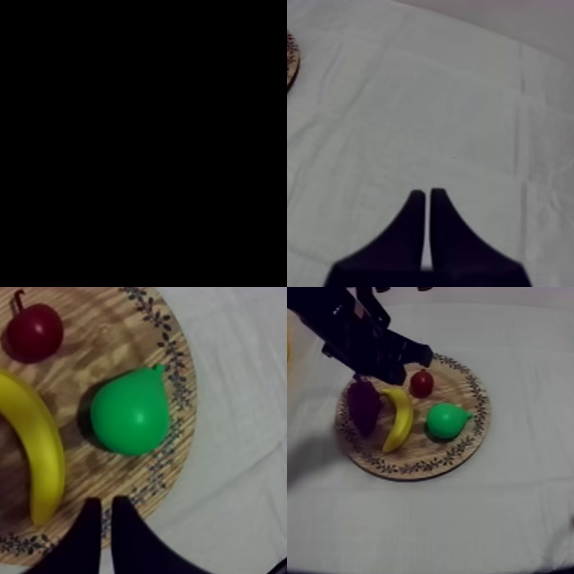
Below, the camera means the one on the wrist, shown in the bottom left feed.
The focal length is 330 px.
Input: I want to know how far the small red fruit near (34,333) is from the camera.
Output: 25.2 centimeters
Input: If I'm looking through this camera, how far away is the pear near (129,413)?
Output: 26.0 centimeters
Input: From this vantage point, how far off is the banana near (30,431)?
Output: 26.6 centimeters
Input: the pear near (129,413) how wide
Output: 6.6 centimeters
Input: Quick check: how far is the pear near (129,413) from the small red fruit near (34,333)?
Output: 10.1 centimeters
